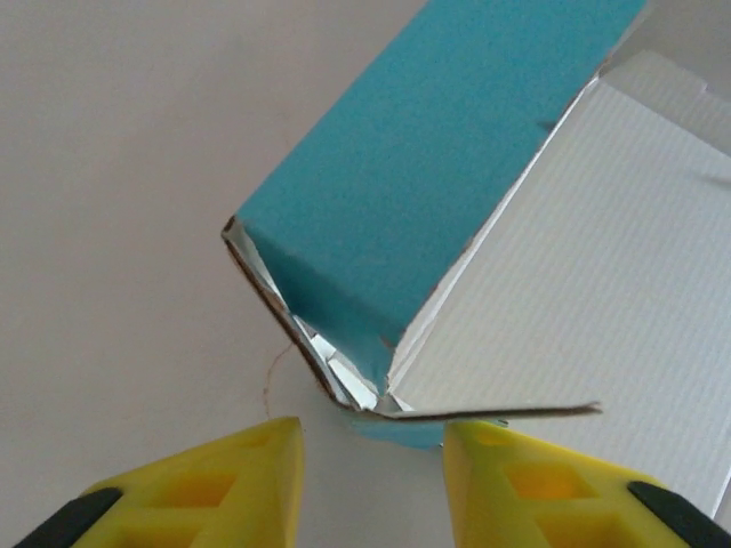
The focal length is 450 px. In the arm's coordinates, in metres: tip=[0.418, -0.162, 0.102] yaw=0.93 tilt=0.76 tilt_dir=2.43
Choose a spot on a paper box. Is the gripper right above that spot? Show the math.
Paper box: pixel (328, 280)
Spot straight below the gripper: (361, 430)
Gap right in the picture ≈ -0.008 m
Gap up in the picture ≈ 0.023 m
Picture right, in the arm's axes = (cos(yaw), sin(yaw)) = (cos(0.93), sin(0.93)) = (0.598, 0.802)
Picture up, in the arm's axes = (-sin(yaw), cos(yaw)) = (-0.802, 0.598)
Move = gap right * picture right + gap up * picture up = -0.008 * (0.598, 0.802) + 0.023 * (-0.802, 0.598) = (-0.023, 0.007) m
Target = tip + move = (0.418, -0.162) + (-0.023, 0.007) = (0.395, -0.155) m
Length of the move = sqrt((-0.023)^2 + 0.007^2) = 0.024 m
Lined up (within 0.02 m)? 0.024 >= 0.02, so no
